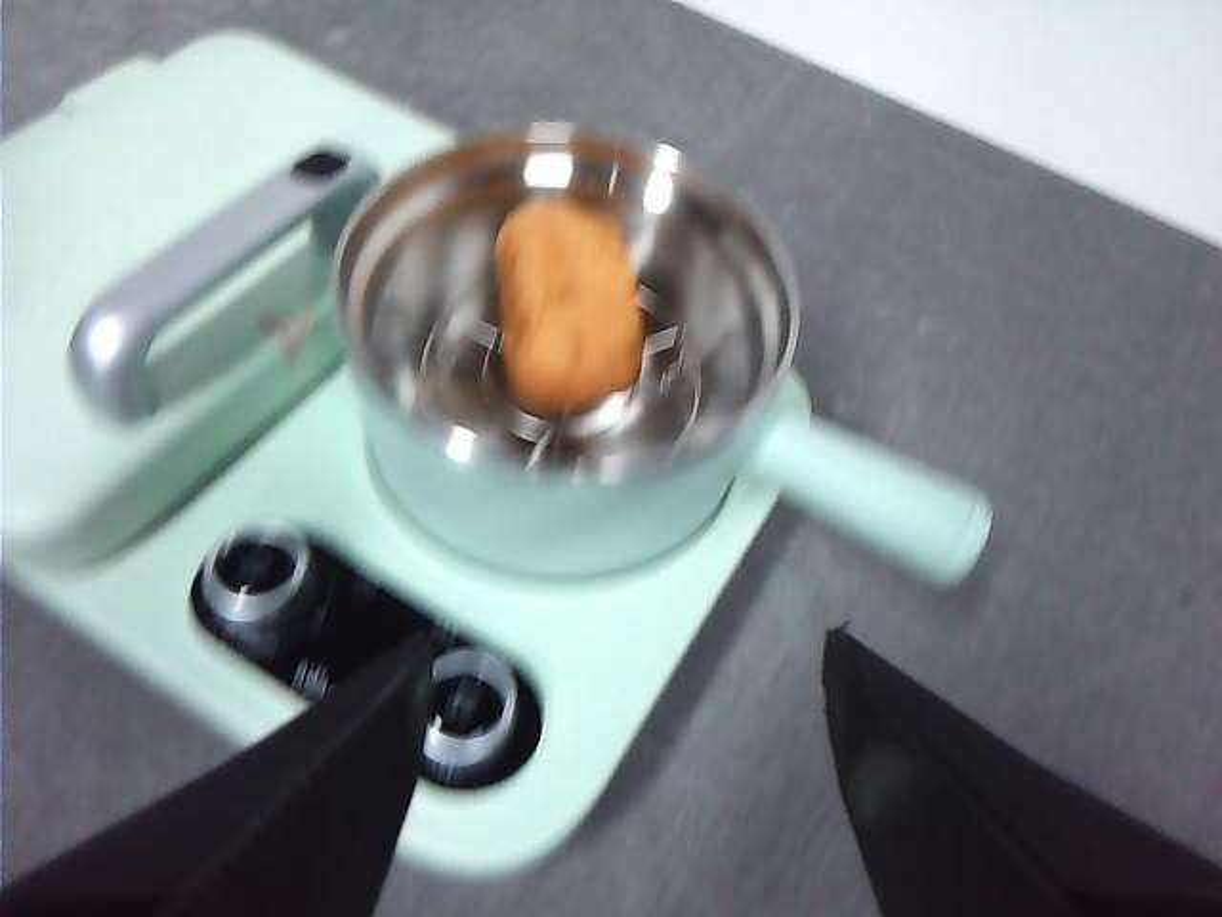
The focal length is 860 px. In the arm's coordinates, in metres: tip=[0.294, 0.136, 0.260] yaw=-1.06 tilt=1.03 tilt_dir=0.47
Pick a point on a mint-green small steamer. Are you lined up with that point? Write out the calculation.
Mint-green small steamer: pixel (573, 507)
Spot straight below the gripper: below the image
Gap right in the image ≈ -0.009 m
Gap up in the image ≈ 0.100 m
Image right, in the arm's axes = (cos(yaw), sin(yaw)) = (cos(-1.06), sin(-1.06)) = (0.489, -0.872)
Image up, in the arm's axes = (-sin(yaw), cos(yaw)) = (0.872, 0.489)
Move = gap right × image right + gap up × image up = -0.009 × (0.489, -0.872) + 0.100 × (0.872, 0.489) = (0.083, 0.057) m
New position = tip + move = (0.294, 0.136) + (0.083, 0.057) = (0.377, 0.193) m
Length of the move = √(0.083² + 0.057²) = 0.101 m
Lined up (within 0.02 m)? 0.101 ≥ 0.02, so no
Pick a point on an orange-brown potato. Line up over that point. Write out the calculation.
Orange-brown potato: pixel (566, 308)
Spot straight below the gripper: below the image
Gap right in the image ≈ -0.015 m
Gap up in the image ≈ 0.163 m
Image right, in the arm's axes = (cos(yaw), sin(yaw)) = (cos(-1.06), sin(-1.06)) = (0.489, -0.872)
Image up, in the arm's axes = (-sin(yaw), cos(yaw)) = (0.872, 0.489)
Move = gap right × image right + gap up × image up = -0.015 × (0.489, -0.872) + 0.163 × (0.872, 0.489) = (0.135, 0.093) m
New position = tip + move = (0.294, 0.136) + (0.135, 0.093) = (0.429, 0.229) m
Length of the move = √(0.135² + 0.093²) = 0.164 m
Lined up before the move (within 0.02 m)? 0.164 ≥ 0.02, so no
